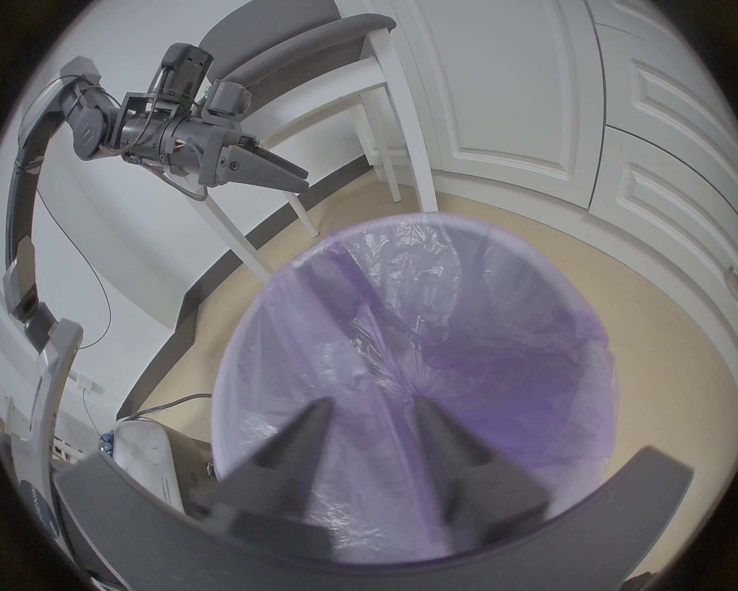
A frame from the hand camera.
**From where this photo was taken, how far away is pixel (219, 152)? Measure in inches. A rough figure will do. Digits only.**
4

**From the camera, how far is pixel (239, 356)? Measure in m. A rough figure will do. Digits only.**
0.13

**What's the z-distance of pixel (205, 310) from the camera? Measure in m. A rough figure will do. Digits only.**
0.75

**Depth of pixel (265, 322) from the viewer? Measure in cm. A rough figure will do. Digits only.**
16

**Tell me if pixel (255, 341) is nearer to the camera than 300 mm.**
yes

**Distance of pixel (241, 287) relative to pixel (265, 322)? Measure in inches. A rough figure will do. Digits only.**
28

